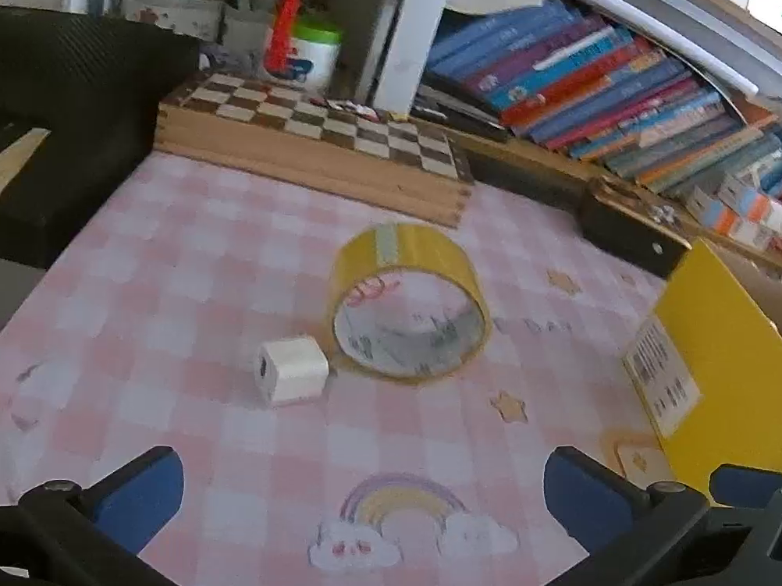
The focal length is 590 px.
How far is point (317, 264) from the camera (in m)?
0.414
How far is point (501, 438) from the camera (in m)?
0.326
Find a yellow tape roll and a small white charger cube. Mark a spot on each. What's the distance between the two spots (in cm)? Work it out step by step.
Yellow tape roll: pixel (410, 309), depth: about 40.4 cm
Small white charger cube: pixel (293, 371), depth: about 28.8 cm
Difference across the image: about 7.5 cm
Depth difference = 40.4 - 28.8 = 11.6 cm
Total distance = sqrt(difference across the image^2 + depth difference^2) = sqrt(7.5^2 + 11.6^2) = 13.8 cm
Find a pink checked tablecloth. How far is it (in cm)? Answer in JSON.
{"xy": [195, 294], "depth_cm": 35.2}
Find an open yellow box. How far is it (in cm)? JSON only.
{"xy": [749, 372], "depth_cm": 29.3}
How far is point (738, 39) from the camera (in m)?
0.623
